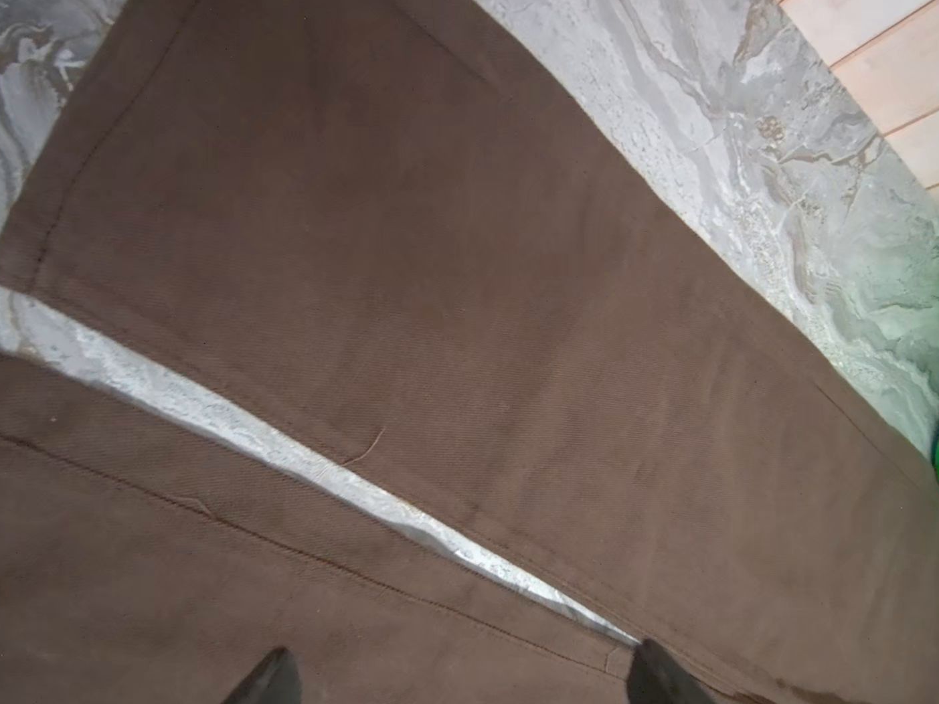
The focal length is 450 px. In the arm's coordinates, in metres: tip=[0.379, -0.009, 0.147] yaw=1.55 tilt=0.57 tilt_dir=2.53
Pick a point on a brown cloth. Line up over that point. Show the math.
Brown cloth: at (389, 276)
Where the gripper would land: (364, 523)
Offset right in the picture ≈ 0.013 m
Offset up in the picture ≈ 0.113 m
Picture right, in the arm's axes = (cos(yaw), sin(yaw)) = (cos(1.55), sin(1.55)) = (0.021, 1.000)
Picture up, in the arm's axes = (-sin(yaw), cos(yaw)) = (-1.000, 0.021)
Move = offset right · picture right + offset up · picture up = 0.013 · (0.021, 1.000) + 0.113 · (-1.000, 0.021) = (-0.113, 0.015) m
Target = tip + move = (0.379, -0.009) + (-0.113, 0.015) = (0.266, 0.006) m
Distance to move = √((-0.113)² + 0.015²) = 0.114 m
Lined up before moving (within 0.02 m)? 0.114 ≥ 0.02, so no
